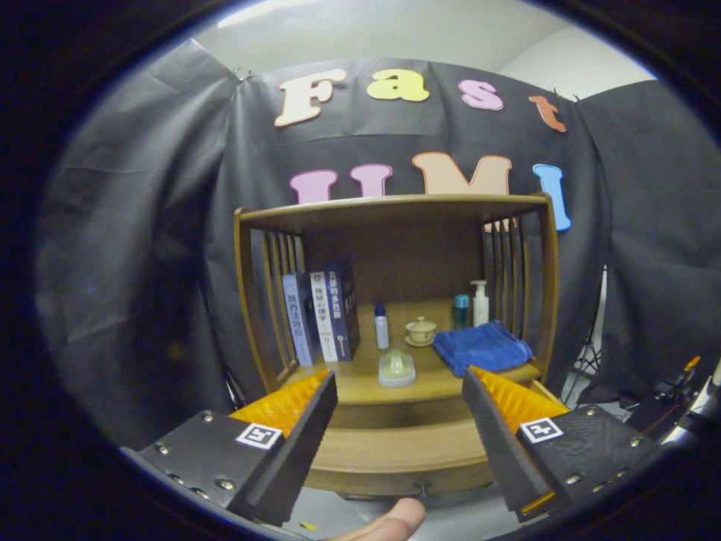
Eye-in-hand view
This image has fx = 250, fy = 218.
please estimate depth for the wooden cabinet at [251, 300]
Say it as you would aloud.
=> forty-four centimetres
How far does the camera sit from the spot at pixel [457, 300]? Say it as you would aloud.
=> sixty-six centimetres
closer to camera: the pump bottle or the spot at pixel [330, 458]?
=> the spot at pixel [330, 458]
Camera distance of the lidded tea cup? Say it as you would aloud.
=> sixty-three centimetres
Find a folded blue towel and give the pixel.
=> [481, 347]
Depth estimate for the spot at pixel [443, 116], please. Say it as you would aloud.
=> seventy-five centimetres
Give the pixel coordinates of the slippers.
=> not found
